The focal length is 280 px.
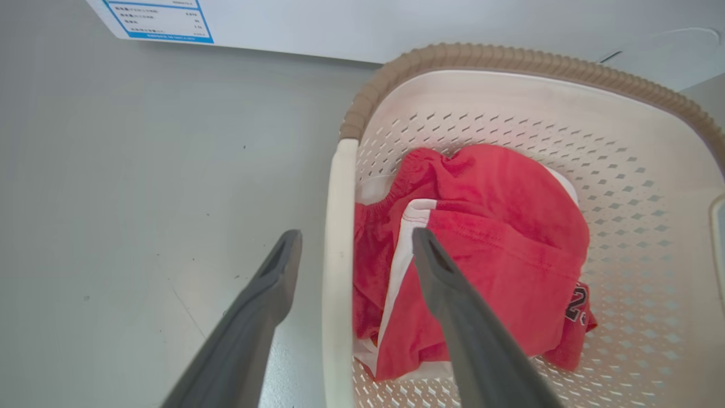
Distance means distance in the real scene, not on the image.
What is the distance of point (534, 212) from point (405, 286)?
127mm

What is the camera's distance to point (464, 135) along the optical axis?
0.230m

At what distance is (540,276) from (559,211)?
0.207ft

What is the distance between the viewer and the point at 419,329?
0.710ft

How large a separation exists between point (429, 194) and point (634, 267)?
0.211m

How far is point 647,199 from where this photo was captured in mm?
231

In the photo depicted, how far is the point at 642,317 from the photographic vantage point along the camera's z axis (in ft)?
0.779

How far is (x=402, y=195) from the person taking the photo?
247 mm

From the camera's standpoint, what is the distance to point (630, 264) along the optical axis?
0.252 m

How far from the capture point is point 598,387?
0.743ft

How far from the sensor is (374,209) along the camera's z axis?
260mm

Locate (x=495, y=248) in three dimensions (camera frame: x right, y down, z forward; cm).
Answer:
(10.0, 4.0, 20.4)

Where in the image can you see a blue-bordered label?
(163, 19)

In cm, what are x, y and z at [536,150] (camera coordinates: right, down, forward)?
(15.6, -3.9, 24.3)

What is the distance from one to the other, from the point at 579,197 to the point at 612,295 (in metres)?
0.101
